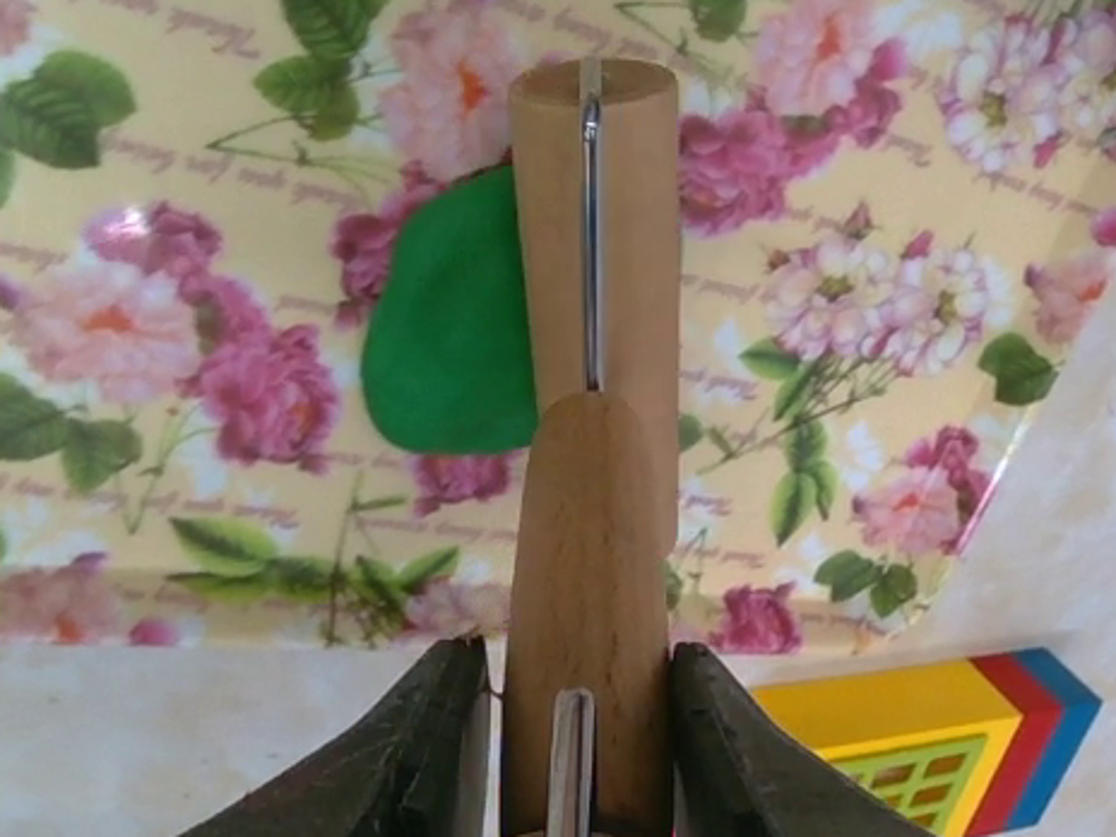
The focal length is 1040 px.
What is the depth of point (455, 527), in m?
0.26
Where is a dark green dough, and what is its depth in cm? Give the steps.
Position in the image: (446, 374)
Opposite edges: (429, 201), (455, 452)
Size in pixels = sqrt((455 - 429)^2 + (452 - 201)^2) = 252 px
Physical size: about 5.7 cm
Depth = focal length * physical size / size in pixels = 1040 * 5.7 / 252 = 23.5 cm
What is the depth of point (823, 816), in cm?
8.5
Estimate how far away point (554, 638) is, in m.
0.14
